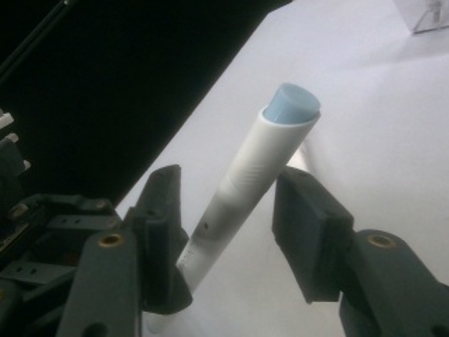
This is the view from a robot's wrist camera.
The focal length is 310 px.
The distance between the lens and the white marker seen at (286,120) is 7 cm.
